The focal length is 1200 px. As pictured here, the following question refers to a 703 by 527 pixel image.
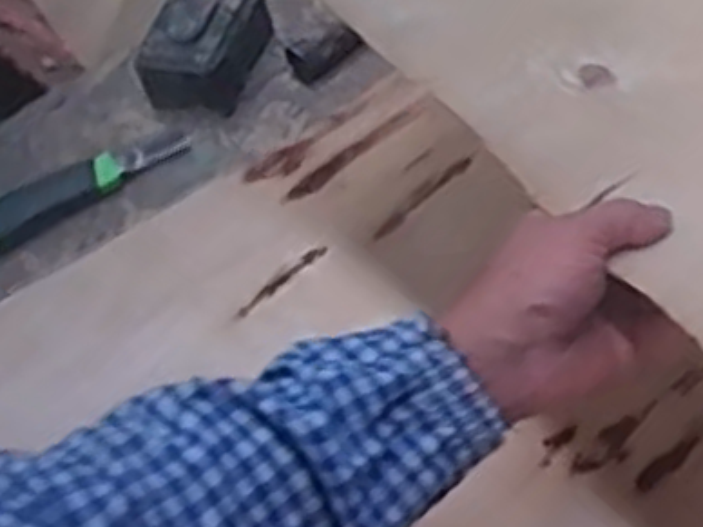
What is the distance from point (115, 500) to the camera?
44.5cm

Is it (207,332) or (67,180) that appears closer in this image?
(207,332)

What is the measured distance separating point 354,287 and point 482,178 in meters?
0.12

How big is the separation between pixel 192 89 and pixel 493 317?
1.654 ft

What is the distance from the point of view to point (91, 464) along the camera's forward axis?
0.46 m

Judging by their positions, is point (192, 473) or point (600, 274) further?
point (600, 274)

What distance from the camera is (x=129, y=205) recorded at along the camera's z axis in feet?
2.98

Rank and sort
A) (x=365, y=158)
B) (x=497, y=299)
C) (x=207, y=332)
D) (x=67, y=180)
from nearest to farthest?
(x=497, y=299) → (x=207, y=332) → (x=365, y=158) → (x=67, y=180)

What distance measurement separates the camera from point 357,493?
479 millimetres

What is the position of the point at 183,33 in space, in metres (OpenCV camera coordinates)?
(-0.130, -0.178, 0.926)

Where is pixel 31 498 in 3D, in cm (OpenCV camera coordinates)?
(-11.7, 8.6, 44.5)

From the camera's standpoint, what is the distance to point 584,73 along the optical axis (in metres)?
0.63

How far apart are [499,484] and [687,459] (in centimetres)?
10.4

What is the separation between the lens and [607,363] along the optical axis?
53.8 cm

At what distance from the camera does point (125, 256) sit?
2.484ft

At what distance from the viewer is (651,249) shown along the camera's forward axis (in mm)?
540

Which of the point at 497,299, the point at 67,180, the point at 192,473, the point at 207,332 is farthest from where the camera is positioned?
the point at 67,180

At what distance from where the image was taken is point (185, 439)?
0.47 meters

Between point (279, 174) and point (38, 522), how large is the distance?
15.61 inches

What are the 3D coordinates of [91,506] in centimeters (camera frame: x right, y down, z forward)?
(-9.5, 8.8, 44.3)

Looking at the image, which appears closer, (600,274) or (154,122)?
(600,274)

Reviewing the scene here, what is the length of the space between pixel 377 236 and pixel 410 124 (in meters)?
0.10

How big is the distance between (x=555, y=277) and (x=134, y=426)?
18.7 centimetres
